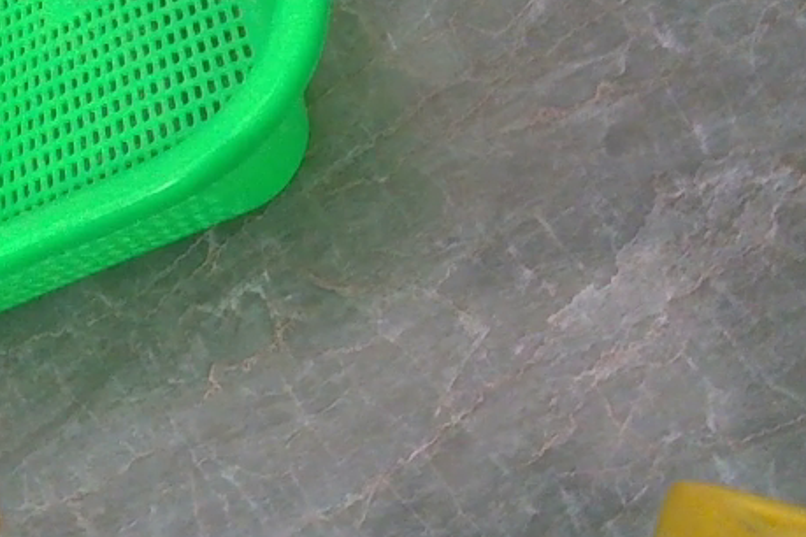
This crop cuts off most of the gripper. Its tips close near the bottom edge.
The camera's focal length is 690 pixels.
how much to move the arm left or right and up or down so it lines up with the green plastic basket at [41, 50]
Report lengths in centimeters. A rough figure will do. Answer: Left 14 cm / up 2 cm
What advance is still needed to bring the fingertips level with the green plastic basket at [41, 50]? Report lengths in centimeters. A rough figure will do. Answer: 28 cm
